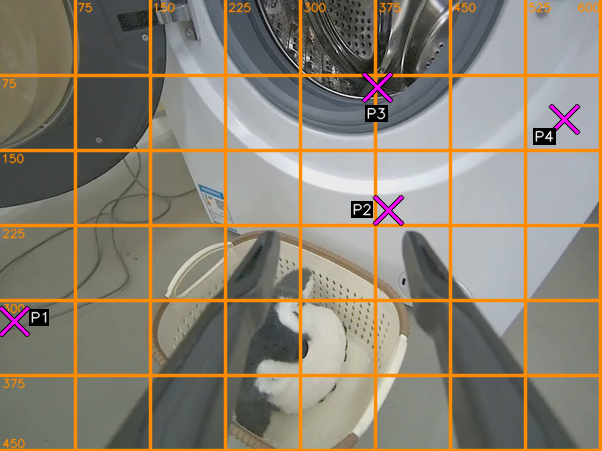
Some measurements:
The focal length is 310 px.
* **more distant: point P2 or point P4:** point P2
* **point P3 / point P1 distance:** 88.1 centimetres
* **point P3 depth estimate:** 69.0 centimetres
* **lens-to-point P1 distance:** 62.4 centimetres
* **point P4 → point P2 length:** 21.1 centimetres
